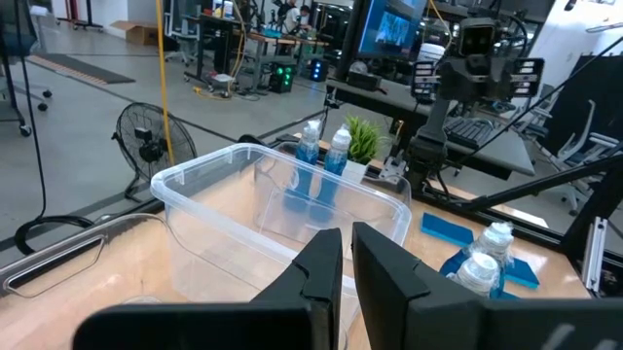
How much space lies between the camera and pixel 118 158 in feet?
7.393

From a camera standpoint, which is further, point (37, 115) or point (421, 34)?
point (37, 115)

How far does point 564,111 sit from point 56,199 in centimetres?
516.6

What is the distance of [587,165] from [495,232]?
45.5 cm

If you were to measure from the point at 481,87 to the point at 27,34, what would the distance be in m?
2.957

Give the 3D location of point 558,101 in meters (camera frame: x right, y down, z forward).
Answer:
(3.186, -1.004, 4.072)

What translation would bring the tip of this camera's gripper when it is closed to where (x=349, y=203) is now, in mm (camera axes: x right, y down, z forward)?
(39, 15, 321)

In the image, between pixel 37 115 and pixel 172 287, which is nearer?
pixel 172 287

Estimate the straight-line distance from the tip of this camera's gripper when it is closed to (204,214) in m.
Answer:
0.216

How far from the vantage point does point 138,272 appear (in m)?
0.393

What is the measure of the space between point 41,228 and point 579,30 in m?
6.175

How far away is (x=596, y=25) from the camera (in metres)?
4.259

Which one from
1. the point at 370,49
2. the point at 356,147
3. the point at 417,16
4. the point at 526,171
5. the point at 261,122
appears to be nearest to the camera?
the point at 356,147

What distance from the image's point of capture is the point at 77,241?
365 millimetres

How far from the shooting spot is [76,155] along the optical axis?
7.118 feet

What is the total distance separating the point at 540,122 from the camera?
14.298 feet

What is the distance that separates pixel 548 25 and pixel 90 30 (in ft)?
23.941

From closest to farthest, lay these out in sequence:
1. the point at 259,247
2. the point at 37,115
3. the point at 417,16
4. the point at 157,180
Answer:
1. the point at 259,247
2. the point at 157,180
3. the point at 417,16
4. the point at 37,115

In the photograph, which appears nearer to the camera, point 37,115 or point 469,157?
point 469,157

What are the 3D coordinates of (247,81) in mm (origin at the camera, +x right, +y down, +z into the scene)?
(-1006, -1472, 4763)

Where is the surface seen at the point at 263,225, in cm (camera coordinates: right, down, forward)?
(-8.5, 7.8, 52.8)

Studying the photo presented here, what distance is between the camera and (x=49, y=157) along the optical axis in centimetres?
207.4

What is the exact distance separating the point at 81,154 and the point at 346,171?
7.443 feet

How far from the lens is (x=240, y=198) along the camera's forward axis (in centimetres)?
47.4

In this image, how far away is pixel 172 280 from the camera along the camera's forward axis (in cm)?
37.8

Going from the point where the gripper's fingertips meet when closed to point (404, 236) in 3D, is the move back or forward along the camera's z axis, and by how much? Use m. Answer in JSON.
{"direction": "forward", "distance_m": 0.227}

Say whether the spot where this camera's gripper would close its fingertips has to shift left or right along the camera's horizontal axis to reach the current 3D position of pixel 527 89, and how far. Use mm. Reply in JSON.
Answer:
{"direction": "right", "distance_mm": 308}
